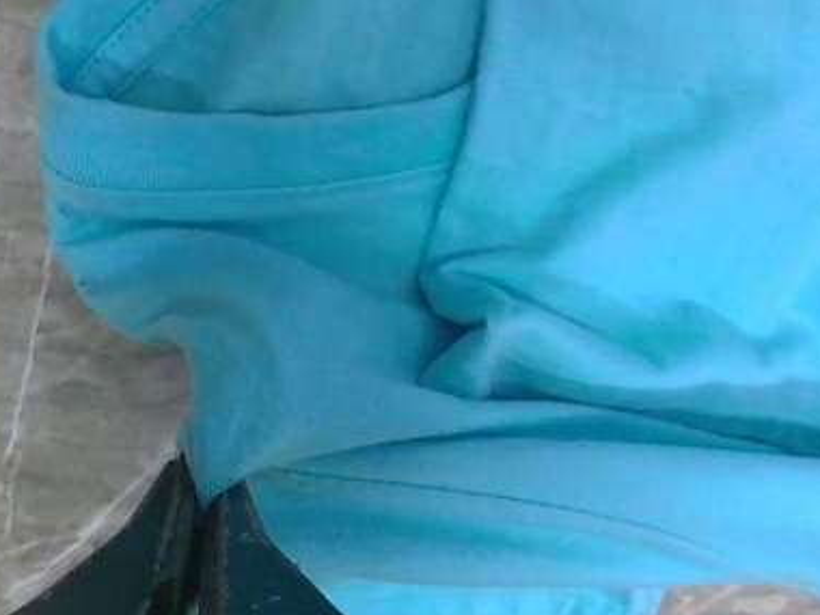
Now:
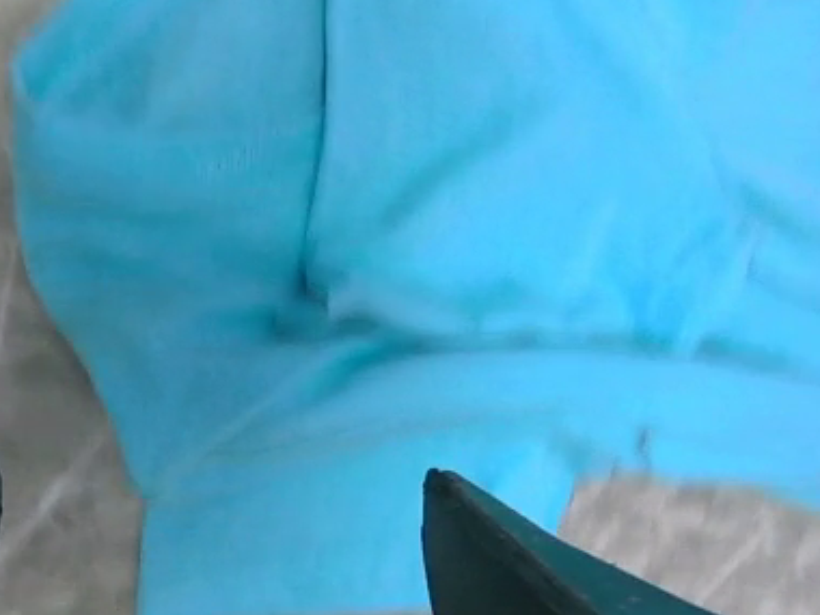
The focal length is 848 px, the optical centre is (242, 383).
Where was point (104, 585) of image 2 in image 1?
hidden
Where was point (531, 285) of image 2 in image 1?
[719, 314]
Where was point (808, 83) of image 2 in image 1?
out of view
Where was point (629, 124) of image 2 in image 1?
out of view
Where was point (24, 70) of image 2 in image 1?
[57, 29]
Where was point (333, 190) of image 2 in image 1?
[470, 194]
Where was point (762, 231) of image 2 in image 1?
out of view
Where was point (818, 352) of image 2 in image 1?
out of view
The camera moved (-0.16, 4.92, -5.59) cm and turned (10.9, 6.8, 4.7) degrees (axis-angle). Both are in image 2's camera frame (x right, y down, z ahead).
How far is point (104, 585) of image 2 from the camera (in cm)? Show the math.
Match in image 1: hidden, so can't triangulate
Depth ≈ 28.3 cm
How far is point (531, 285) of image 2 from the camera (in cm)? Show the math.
Match in image 1: (719, 314)
Lens distortion: small
Corrected for the turn = (719, 314) rotated by (-10.9, -6.8, -4.7) degrees = (593, 442)
Parallax in y = 442 - 285 = 157 px
Pixels from centre = 442 - 383 = 59 px
Depth = (focal length * move down - pixels from centre * move ahead) / parallax = (848 * 4.92 - 59 * (-5.59)) / 157 = (4172.16 - (-329.81)) / 157 = 4501.97 / 157 = 28.7 cm
